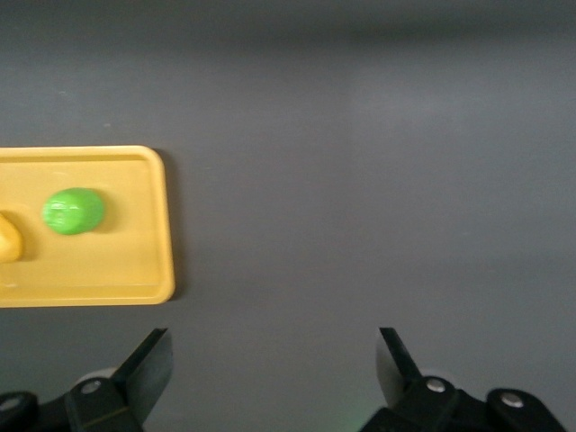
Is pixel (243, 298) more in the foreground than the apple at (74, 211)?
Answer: no
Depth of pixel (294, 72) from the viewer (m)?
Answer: 0.545 meters or so.
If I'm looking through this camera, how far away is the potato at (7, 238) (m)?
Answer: The camera is 0.551 meters from the potato at (7, 238).
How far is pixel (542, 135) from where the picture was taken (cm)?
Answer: Close to 57.2 centimeters.
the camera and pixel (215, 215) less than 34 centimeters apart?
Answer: no
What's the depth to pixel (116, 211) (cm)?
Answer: That's 58.3 centimeters.
